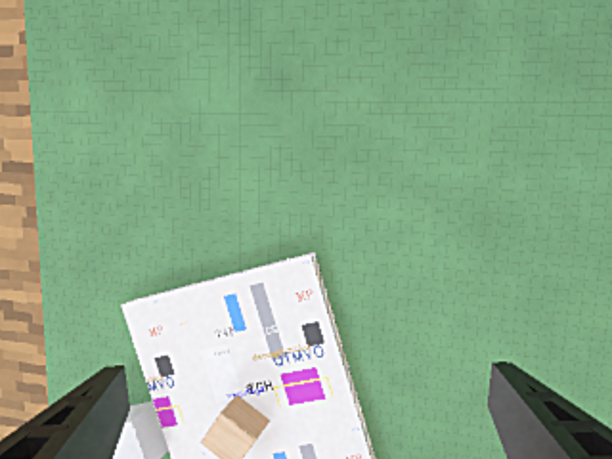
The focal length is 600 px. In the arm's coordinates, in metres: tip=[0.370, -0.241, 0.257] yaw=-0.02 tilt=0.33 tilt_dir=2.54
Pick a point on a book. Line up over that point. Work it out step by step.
Book: at (306, 438)
Going straight down, the gripper lands at: (425, 216)
Error right in the picture ≈ -0.084 m
Error up in the picture ≈ -0.173 m
Picture right, in the arm's axes = (cos(yaw), sin(yaw)) = (cos(-0.02), sin(-0.02)) = (1.000, -0.020)
Picture up, in the arm's axes = (-sin(yaw), cos(yaw)) = (0.020, 1.000)
Move = error right · picture right + error up · picture up = -0.084 · (1.000, -0.020) + (-0.173) · (0.020, 1.000) = (-0.087, -0.171) m
Goal = tip + move = (0.370, -0.241) + (-0.087, -0.171) = (0.283, -0.412) m
Length of the move = √((-0.087)² + (-0.171)²) = 0.192 m
Lined up before moving (within 0.02 m)? 0.192 ≥ 0.02, so no
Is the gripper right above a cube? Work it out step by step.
Cube: at (234, 431)
Going straight down, the gripper lands at: (425, 216)
Error right in the picture ≈ -0.130 m
Error up in the picture ≈ -0.156 m
Picture right, in the arm's axes = (cos(yaw), sin(yaw)) = (cos(-0.02), sin(-0.02)) = (1.000, -0.020)
Picture up, in the arm's axes = (-sin(yaw), cos(yaw)) = (0.020, 1.000)
Move = error right · picture right + error up · picture up = -0.130 · (1.000, -0.020) + (-0.156) · (0.020, 1.000) = (-0.133, -0.153) m
Goal = tip + move = (0.370, -0.241) + (-0.133, -0.153) = (0.237, -0.394) m
Length of the move = √((-0.133)² + (-0.153)²) = 0.203 m
Lined up (within 0.02 m)? 0.203 ≥ 0.02, so no
